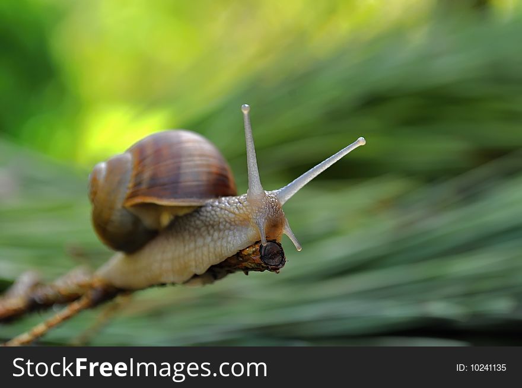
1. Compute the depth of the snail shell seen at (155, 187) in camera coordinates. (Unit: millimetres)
Depth: 213 mm.
